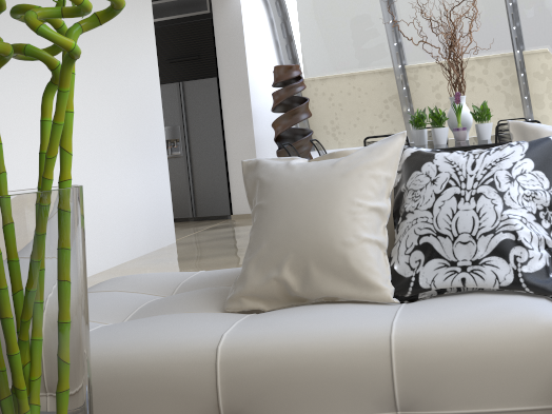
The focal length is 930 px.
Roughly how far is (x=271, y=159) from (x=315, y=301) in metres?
0.56

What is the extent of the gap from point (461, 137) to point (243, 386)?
6.48 metres

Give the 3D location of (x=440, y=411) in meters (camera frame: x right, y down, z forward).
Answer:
(0.41, 0.51, 2.34)

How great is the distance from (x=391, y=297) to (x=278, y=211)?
0.45m

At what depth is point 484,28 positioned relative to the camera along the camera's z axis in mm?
11277

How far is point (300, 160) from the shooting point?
305cm

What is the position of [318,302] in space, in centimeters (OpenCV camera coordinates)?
(13, 29, 288)

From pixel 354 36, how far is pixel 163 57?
2486 mm

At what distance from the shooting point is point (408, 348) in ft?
7.75

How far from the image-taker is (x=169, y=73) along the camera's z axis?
12120 millimetres

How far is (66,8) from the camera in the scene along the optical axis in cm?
139

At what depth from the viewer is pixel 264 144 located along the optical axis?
11864 mm

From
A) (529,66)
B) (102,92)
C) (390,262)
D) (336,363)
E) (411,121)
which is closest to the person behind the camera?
(336,363)

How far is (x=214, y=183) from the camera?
1197 centimetres

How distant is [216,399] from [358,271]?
54 centimetres

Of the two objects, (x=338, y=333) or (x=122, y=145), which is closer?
(x=338, y=333)

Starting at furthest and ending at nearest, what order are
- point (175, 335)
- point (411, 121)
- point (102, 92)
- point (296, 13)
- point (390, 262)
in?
1. point (296, 13)
2. point (411, 121)
3. point (102, 92)
4. point (390, 262)
5. point (175, 335)

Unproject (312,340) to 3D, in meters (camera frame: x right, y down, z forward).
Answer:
(0.10, 0.34, 2.44)

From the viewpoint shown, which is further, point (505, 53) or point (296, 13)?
point (296, 13)

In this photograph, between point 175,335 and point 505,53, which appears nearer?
point 175,335

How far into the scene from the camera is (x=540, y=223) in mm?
2633

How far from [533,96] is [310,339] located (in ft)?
31.2

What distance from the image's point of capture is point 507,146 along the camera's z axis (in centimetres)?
275
